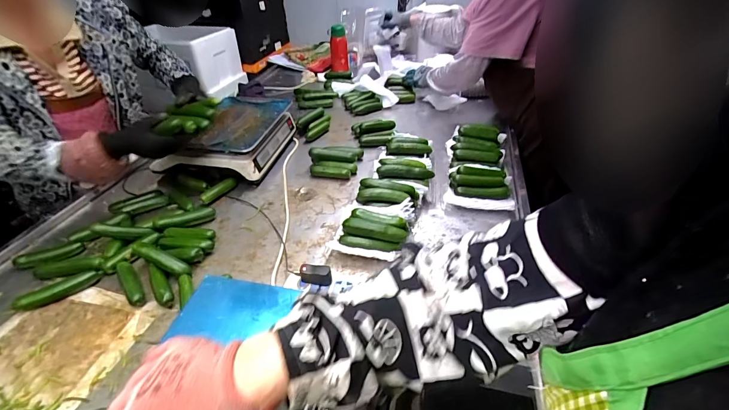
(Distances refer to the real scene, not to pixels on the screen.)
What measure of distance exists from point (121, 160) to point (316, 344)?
0.706 m

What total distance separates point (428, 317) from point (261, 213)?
0.638 m

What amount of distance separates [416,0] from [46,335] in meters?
1.715

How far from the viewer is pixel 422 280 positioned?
11.97 inches

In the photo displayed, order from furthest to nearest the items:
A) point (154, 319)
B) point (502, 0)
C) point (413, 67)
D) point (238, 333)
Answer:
1. point (413, 67)
2. point (502, 0)
3. point (154, 319)
4. point (238, 333)

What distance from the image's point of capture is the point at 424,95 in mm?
1299

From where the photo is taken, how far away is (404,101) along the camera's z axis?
1.306m

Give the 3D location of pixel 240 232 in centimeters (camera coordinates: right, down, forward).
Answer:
(-28.0, 6.3, 79.0)

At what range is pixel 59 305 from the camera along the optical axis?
0.635 m

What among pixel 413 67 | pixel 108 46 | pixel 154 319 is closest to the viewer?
pixel 154 319

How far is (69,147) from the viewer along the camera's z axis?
2.179 ft

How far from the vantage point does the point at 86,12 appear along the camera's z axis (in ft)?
2.429

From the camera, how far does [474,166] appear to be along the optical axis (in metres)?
0.871

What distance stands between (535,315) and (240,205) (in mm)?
756

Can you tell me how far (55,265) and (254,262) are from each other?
391 mm

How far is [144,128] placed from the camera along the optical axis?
2.411 ft

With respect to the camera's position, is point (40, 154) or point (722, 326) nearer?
point (722, 326)

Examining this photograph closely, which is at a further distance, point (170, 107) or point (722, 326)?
point (170, 107)

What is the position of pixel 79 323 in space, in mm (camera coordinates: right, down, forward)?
(-497, 207, 608)

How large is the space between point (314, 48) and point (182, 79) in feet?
3.218

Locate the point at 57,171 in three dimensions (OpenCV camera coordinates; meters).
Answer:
(-0.603, -0.066, 0.685)

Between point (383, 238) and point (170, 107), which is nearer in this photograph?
point (383, 238)

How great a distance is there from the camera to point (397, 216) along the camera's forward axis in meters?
0.764
